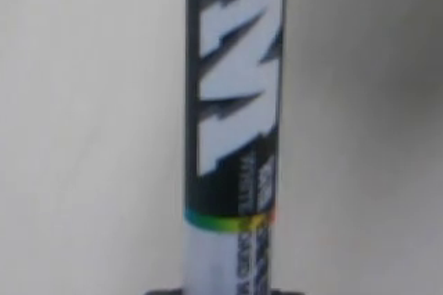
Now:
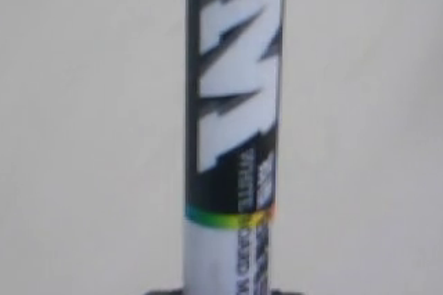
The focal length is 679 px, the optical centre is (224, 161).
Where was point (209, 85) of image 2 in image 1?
moved
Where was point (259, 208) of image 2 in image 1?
moved
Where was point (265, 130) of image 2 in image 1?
moved
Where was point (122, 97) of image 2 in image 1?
out of view
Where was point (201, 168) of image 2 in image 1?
moved
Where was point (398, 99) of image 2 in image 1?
[128, 211]
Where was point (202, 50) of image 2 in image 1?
moved
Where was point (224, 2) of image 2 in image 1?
moved
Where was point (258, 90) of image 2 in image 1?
moved
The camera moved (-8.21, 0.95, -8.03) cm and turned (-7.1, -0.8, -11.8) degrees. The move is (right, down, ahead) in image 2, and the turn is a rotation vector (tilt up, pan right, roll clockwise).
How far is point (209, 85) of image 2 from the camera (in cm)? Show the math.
In image 1: it moved, so can't triangulate
Depth ≈ 9.0 cm
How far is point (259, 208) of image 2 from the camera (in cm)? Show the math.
In image 1: it moved, so can't triangulate
Depth ≈ 9.7 cm
